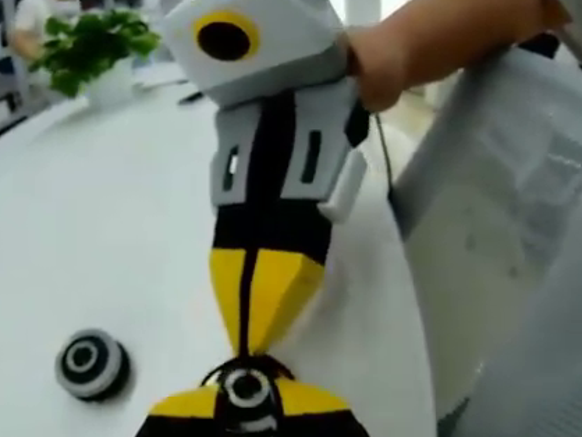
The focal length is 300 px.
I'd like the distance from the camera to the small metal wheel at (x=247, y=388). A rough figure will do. 5 in
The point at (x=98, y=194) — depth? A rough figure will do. 11 in
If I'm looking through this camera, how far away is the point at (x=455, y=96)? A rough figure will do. 9 in
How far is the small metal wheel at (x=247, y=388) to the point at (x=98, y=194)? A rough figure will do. 11 in
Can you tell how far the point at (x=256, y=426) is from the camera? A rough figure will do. 4 in
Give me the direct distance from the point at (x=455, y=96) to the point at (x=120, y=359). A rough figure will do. 13 in
